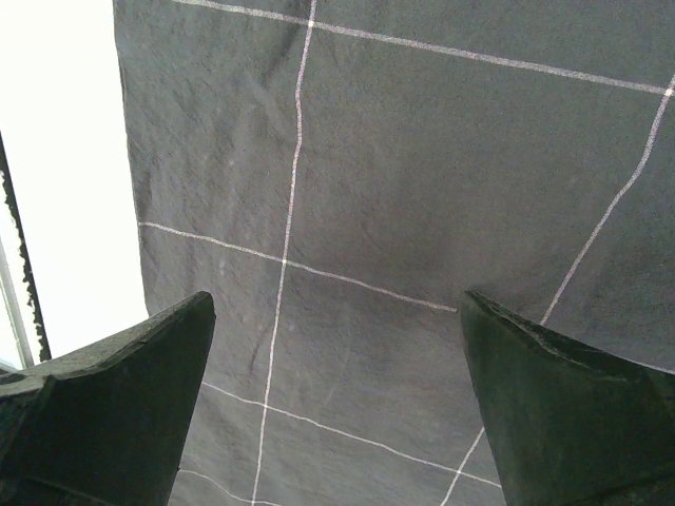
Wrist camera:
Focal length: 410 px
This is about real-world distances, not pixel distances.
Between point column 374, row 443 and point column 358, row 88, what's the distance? Approximately 16.2 centimeters.
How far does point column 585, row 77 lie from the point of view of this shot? Approximately 11.1 centimeters.
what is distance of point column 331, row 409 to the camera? Approximately 19.8 centimeters.
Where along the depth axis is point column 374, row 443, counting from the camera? Approximately 20.1 centimeters.
